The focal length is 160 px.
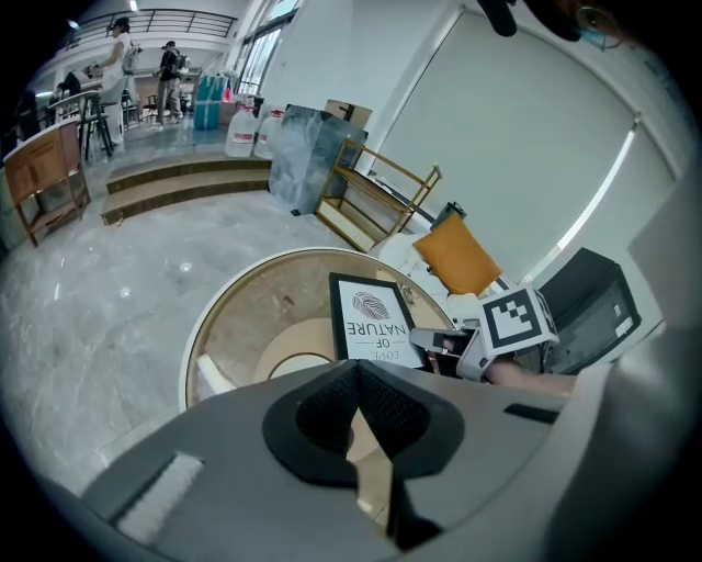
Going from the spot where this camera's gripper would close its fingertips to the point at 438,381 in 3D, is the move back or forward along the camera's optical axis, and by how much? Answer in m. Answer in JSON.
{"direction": "back", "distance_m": 0.038}

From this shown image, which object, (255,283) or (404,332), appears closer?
(404,332)

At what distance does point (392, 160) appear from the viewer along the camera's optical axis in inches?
52.35

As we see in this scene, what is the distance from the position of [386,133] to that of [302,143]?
820mm

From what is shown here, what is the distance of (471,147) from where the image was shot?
91.9 cm

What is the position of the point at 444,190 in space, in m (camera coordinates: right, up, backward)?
(0.767, 0.740, -1.188)

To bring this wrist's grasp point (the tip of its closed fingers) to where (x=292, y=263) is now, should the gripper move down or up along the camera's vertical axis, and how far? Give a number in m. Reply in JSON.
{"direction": "up", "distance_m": 0.088}

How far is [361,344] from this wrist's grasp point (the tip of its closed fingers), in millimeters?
121

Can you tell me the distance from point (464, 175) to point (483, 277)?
82.6cm

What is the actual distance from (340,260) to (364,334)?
258mm

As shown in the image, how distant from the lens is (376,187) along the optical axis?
1.21m

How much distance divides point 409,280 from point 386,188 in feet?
4.38

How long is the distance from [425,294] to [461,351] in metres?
0.33

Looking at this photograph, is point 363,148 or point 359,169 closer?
point 363,148

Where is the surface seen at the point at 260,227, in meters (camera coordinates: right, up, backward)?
(-0.639, 0.352, -1.030)

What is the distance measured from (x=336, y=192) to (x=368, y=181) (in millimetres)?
332

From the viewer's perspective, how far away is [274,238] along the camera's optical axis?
1020 mm

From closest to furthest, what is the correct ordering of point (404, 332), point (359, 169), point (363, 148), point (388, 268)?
1. point (404, 332)
2. point (388, 268)
3. point (363, 148)
4. point (359, 169)

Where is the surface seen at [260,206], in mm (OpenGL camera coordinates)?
(-752, 584, -1181)

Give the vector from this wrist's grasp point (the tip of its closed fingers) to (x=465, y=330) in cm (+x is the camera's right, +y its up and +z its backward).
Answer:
(12.8, -1.0, -6.3)

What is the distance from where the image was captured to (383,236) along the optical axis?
4.612 feet

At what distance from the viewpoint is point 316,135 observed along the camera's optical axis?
872 millimetres

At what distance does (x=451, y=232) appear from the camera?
3.222ft

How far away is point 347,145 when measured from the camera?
3.423ft

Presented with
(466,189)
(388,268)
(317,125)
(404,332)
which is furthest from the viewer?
(466,189)

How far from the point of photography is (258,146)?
136.3 centimetres

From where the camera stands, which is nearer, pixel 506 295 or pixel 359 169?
pixel 506 295
